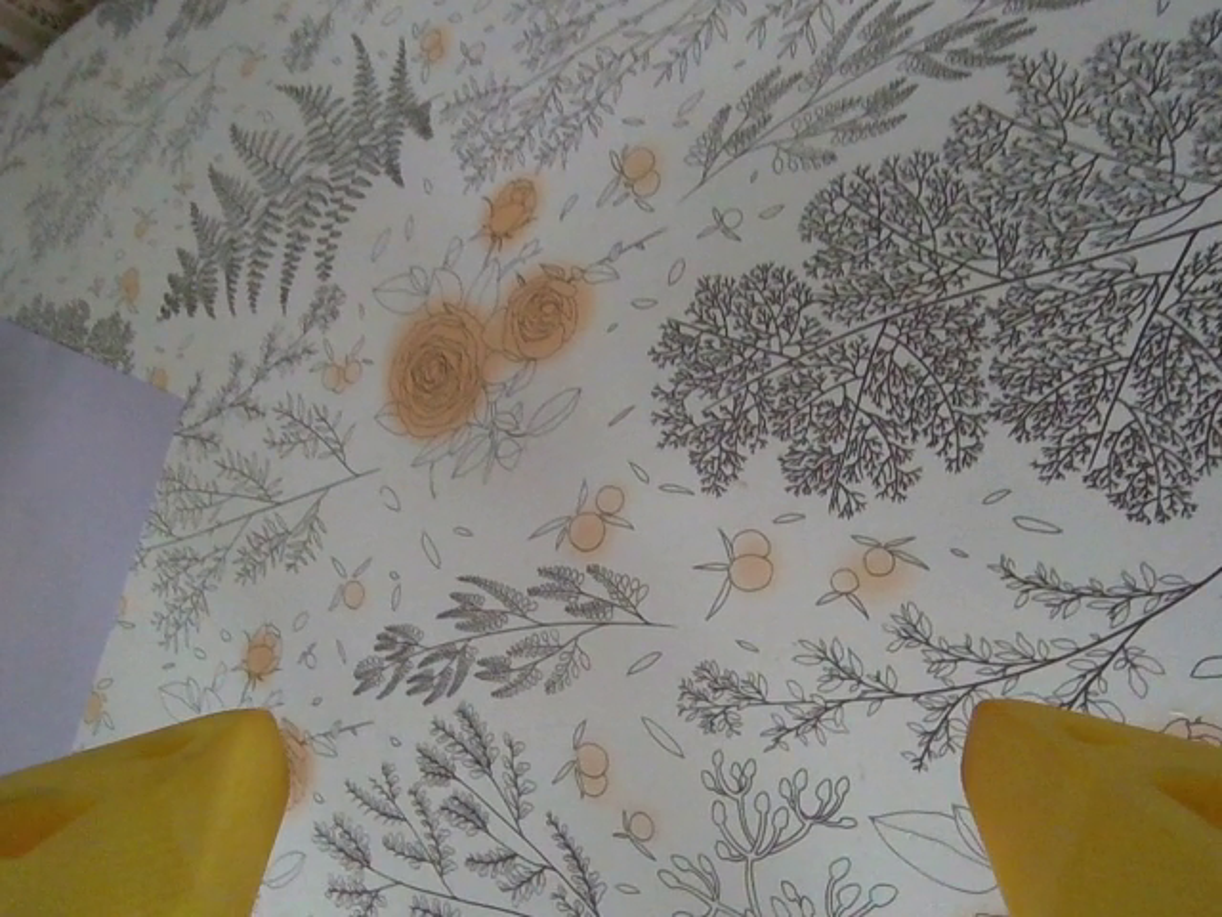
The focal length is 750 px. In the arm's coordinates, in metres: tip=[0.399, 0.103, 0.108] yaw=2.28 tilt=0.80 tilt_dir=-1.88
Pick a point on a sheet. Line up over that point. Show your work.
Sheet: at (58, 507)
Going straight down, the gripper lands at: (813, 685)
Gap right in the picture: about -0.334 m
Gap up in the picture: about 0.071 m
Picture right, in the arm's axes = (cos(yaw), sin(yaw)) = (cos(2.28), sin(2.28)) = (-0.651, 0.759)
Picture up, in the arm's axes = (-sin(yaw), cos(yaw)) = (-0.759, -0.651)
Move = gap right * picture right + gap up * picture up = -0.334 * (-0.651, 0.759) + 0.071 * (-0.759, -0.651) = (0.164, -0.300) m
Target = tip + move = (0.399, 0.103) + (0.164, -0.300) = (0.563, -0.197) m
Length of the move = sqrt(0.164^2 + (-0.300)^2) = 0.342 m
Already lined up (within 0.02 m)? 0.342 >= 0.02, so no
